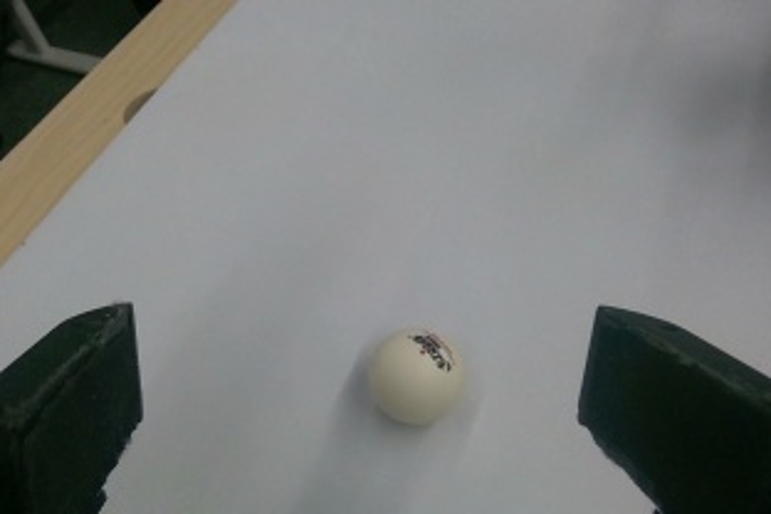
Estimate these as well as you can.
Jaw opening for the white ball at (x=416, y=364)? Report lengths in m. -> 0.038
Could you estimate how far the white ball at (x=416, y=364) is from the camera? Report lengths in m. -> 0.215
